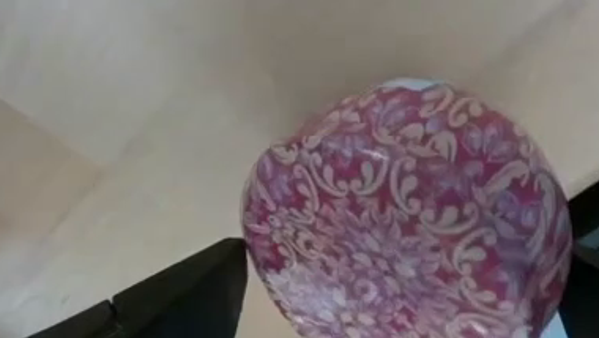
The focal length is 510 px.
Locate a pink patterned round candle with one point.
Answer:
(410,239)

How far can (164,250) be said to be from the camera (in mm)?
155

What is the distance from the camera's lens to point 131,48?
0.122 m

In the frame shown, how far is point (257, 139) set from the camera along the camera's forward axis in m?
0.132

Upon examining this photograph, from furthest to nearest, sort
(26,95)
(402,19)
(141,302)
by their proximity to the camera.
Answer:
(26,95) > (402,19) > (141,302)

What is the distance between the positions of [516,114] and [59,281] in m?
0.144

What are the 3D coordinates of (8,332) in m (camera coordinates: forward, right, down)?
(0.181, -0.098, 0.055)

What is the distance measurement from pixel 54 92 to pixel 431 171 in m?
0.097

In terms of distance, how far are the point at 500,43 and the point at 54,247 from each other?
13.6 centimetres

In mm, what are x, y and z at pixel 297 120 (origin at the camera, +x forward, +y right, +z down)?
(128, 0, -12)

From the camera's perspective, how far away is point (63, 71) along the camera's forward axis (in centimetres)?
12.7

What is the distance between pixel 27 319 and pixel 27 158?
6.5 cm

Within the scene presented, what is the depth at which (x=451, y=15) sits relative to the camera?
0.110m

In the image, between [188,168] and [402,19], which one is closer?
[402,19]

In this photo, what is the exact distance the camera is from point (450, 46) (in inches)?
4.48

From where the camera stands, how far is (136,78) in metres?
0.126

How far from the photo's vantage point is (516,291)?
0.261ft

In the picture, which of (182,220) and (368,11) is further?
(182,220)
